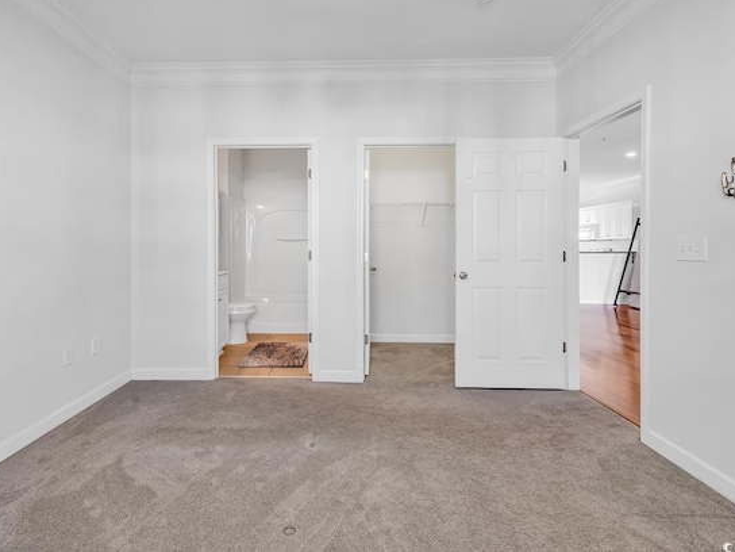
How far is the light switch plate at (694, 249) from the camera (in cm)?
193.6
